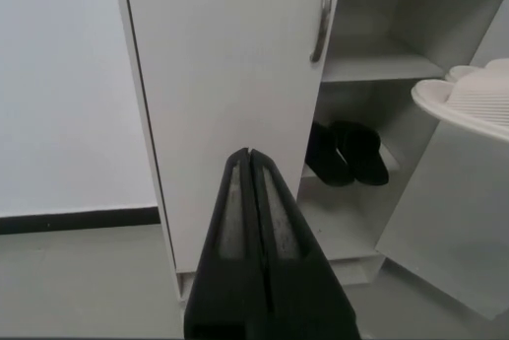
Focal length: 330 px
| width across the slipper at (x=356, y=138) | 0.076 metres |
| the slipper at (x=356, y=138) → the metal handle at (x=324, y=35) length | 0.318 metres |
